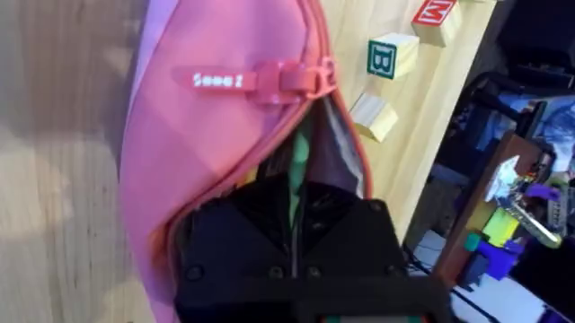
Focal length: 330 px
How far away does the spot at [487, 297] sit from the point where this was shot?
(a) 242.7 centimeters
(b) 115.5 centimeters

a

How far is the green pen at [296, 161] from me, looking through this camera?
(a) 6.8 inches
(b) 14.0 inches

a

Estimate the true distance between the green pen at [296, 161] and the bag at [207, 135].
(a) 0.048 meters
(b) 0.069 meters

a

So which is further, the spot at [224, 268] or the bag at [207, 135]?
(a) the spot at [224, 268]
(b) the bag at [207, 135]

b

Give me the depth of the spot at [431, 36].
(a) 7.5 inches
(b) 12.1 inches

b

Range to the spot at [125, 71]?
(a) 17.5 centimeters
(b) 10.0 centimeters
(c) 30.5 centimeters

a

